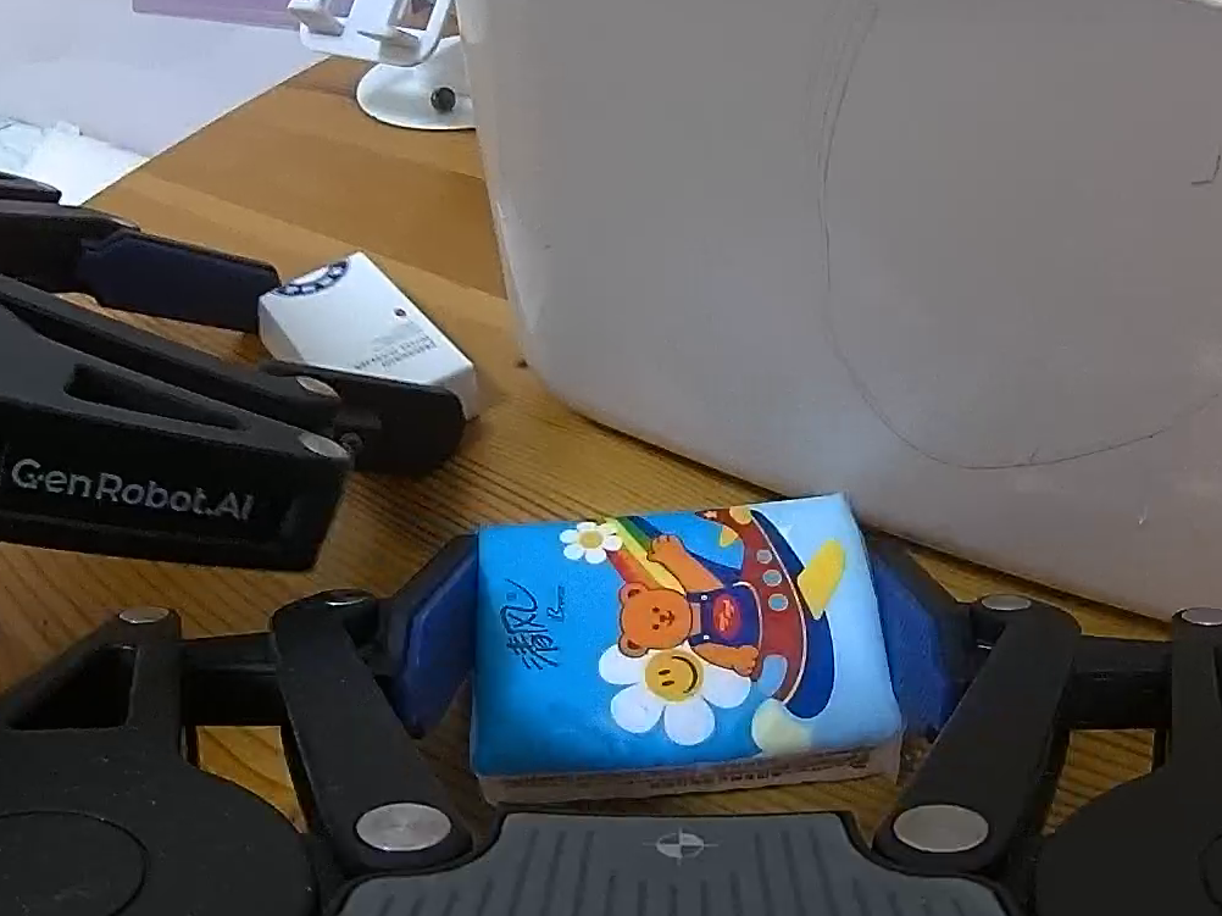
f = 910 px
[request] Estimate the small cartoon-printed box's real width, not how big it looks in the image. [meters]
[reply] 0.06
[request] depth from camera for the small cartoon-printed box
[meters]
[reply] 0.12
